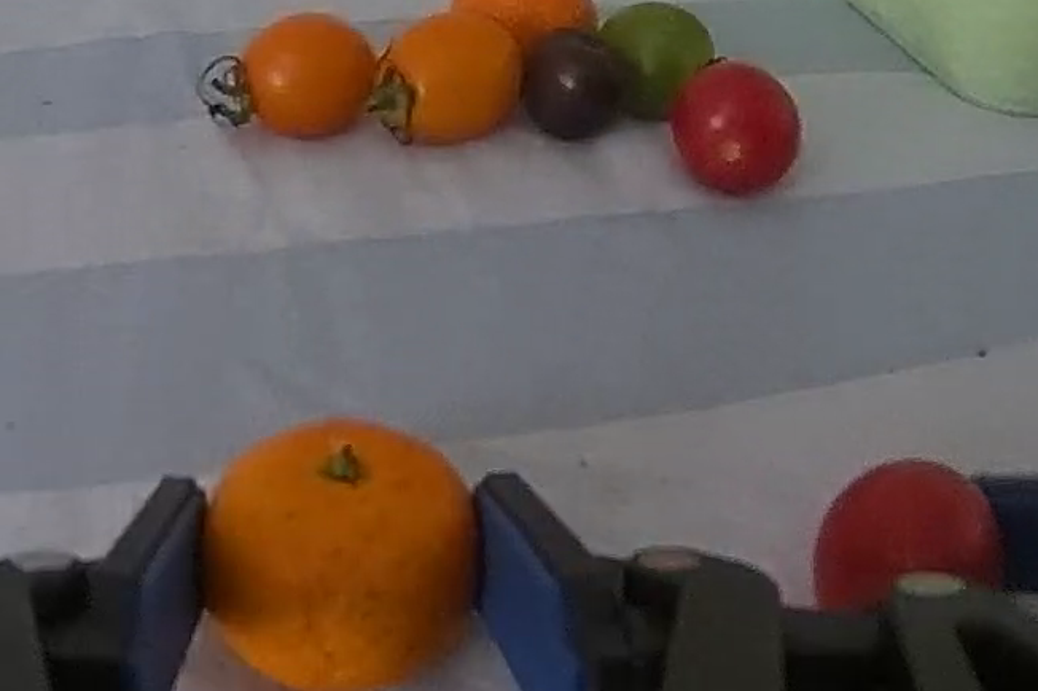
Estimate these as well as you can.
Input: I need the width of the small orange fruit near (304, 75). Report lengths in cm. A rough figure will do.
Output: 3 cm
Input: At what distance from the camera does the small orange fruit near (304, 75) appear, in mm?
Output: 266 mm
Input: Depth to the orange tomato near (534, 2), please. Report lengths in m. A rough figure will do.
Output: 0.29 m
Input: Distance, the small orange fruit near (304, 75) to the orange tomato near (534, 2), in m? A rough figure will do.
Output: 0.06 m
